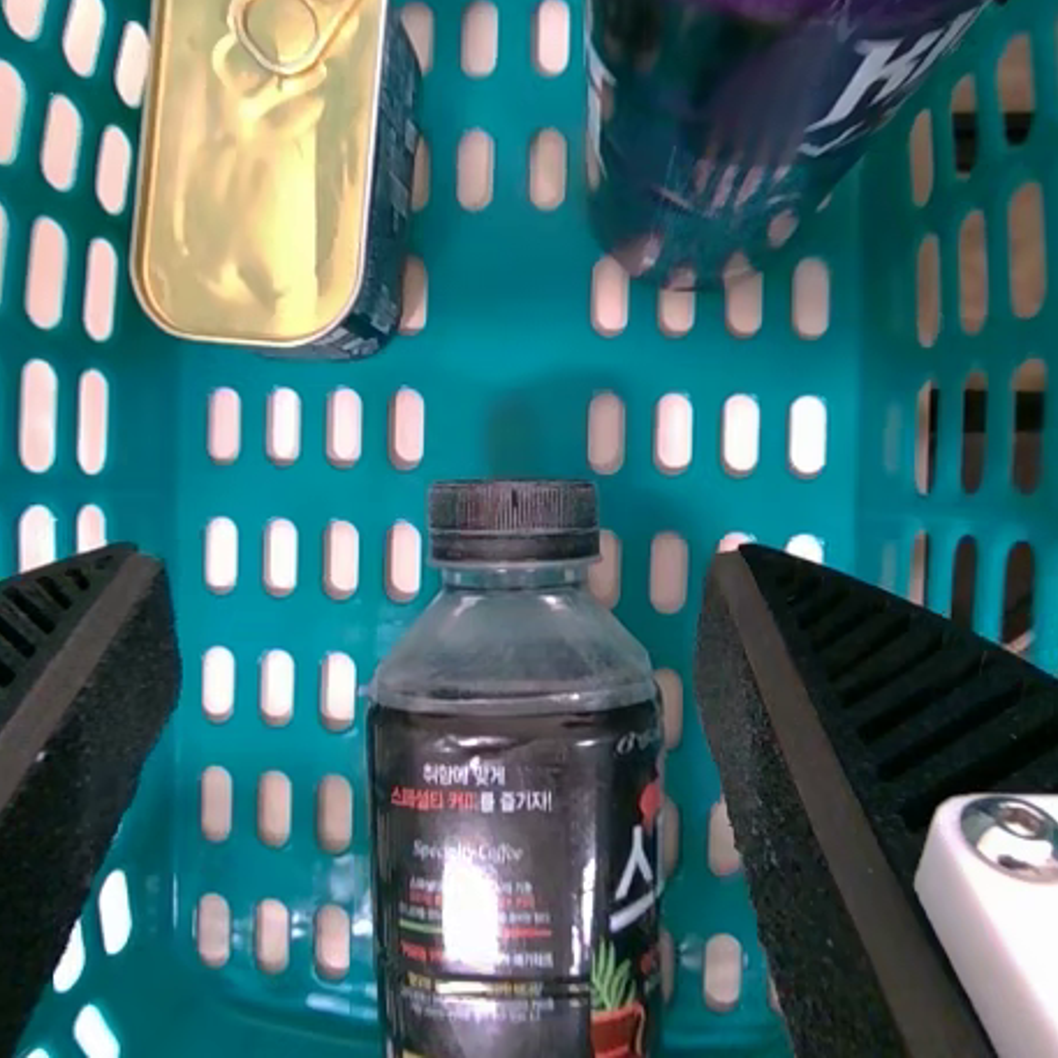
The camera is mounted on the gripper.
### Can you estimate how wide the black cap actually is?
17 millimetres

### Camera distance of the bottle at (515, 716)?
182 millimetres

### What's the biggest dimension of the black cap?
37 millimetres

